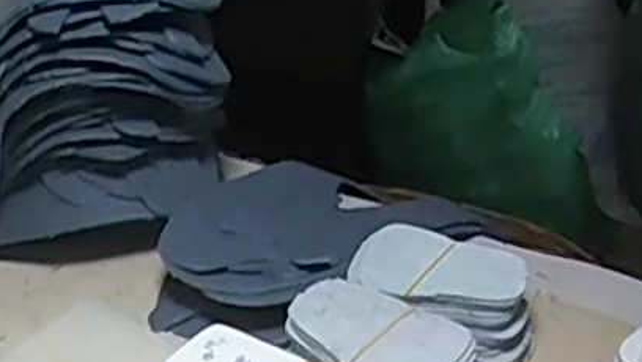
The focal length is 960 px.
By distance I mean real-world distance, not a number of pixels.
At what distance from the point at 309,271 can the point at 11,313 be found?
195 millimetres

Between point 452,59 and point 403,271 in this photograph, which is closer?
point 403,271

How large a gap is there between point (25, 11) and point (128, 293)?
0.630ft

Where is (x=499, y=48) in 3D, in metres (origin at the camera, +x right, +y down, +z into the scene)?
(0.351, -0.261, 1.885)

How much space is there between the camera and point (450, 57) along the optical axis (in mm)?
1872

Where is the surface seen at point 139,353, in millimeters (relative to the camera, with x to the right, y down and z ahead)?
(-108, 102, 571)

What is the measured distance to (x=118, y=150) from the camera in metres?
0.633

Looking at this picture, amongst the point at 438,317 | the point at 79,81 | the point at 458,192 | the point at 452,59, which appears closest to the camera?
the point at 438,317

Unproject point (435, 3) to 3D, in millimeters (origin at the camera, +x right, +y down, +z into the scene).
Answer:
(233, -362, 1964)

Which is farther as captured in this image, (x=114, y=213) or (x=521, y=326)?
(x=114, y=213)

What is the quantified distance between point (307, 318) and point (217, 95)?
0.605 feet

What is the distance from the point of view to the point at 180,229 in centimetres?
62.5

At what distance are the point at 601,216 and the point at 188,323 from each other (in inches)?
67.92

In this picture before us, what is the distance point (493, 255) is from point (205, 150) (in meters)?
0.237

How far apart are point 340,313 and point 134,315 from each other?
0.161 m

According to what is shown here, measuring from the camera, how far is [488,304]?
0.546 meters

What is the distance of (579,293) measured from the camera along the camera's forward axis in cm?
65.0

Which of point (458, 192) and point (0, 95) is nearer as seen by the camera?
point (0, 95)

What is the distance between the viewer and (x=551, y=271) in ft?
2.140

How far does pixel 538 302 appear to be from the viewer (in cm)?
62.8

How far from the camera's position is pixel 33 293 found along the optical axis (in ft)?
2.104

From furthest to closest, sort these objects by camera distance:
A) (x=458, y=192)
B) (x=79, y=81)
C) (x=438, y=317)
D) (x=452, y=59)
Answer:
(x=458, y=192)
(x=452, y=59)
(x=79, y=81)
(x=438, y=317)

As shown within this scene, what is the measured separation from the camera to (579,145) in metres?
1.958
